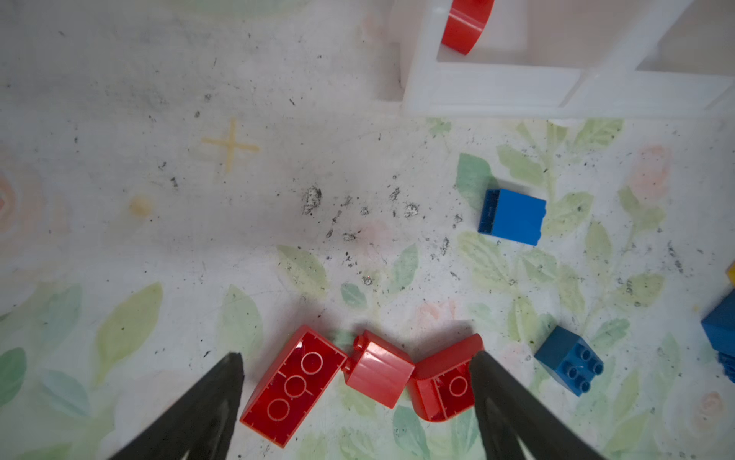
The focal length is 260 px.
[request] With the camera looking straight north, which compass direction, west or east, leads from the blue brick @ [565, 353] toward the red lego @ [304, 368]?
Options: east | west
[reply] west
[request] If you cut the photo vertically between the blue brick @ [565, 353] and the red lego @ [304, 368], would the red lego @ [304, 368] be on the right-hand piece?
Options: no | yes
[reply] no
